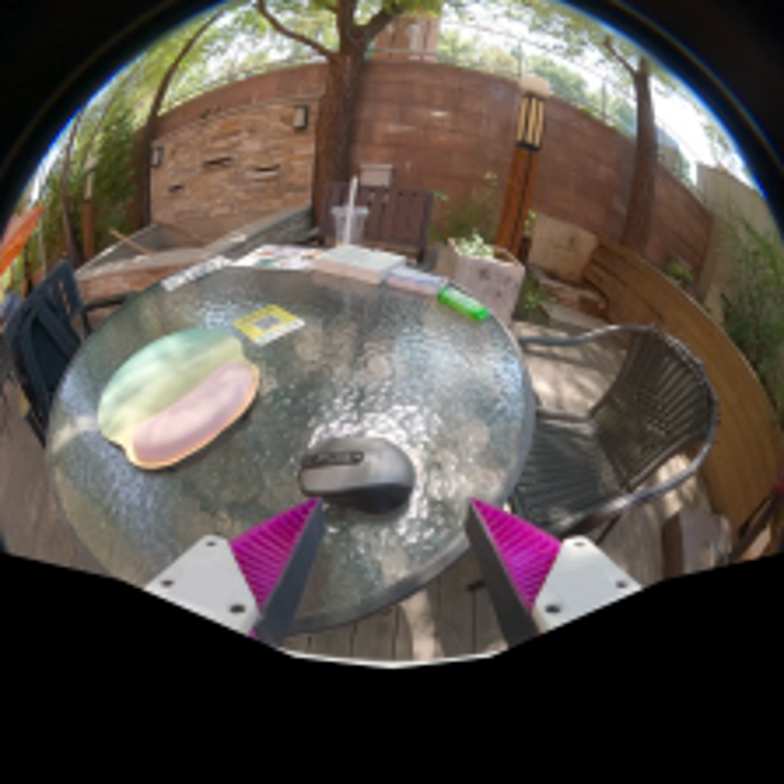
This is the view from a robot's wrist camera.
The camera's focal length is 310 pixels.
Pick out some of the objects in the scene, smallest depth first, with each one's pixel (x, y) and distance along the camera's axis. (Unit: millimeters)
black computer mouse: [362, 474]; 220 mm
pastel plate: [183, 390]; 291 mm
yellow card: [267, 323]; 415 mm
green marker box: [453, 299]; 504 mm
white book: [344, 260]; 564 mm
dark wicker chair: [582, 474]; 697 mm
brown wooden chair: [397, 218]; 1230 mm
white planter box: [498, 285]; 1695 mm

